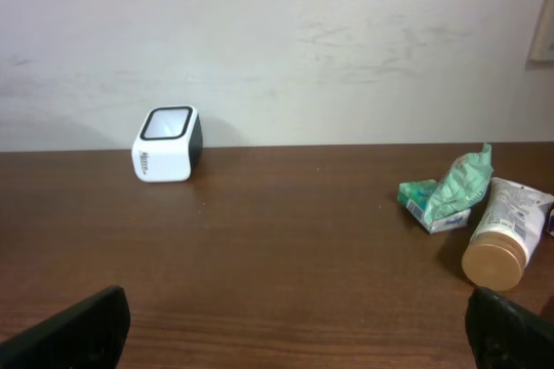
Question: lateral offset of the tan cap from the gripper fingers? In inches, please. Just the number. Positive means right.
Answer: 7.0

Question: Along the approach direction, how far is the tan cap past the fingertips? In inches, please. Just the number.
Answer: 6.7

